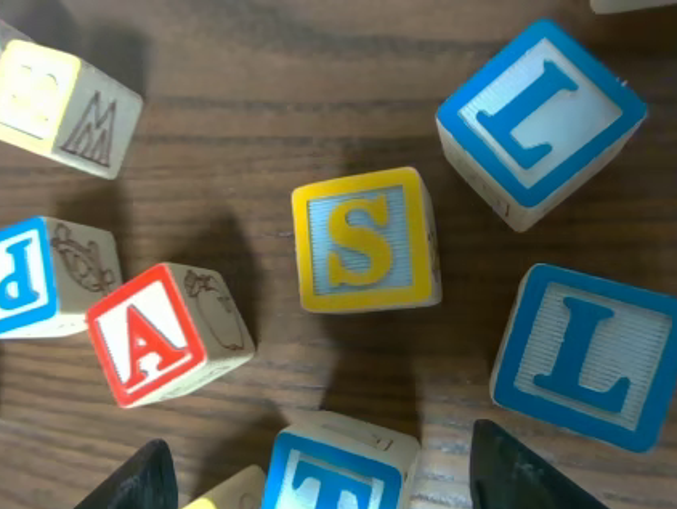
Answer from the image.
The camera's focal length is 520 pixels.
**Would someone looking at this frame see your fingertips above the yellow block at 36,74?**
No

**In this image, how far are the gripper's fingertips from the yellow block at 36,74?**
14 cm

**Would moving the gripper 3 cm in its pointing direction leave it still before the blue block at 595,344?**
No

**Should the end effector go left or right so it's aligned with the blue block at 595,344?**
Right

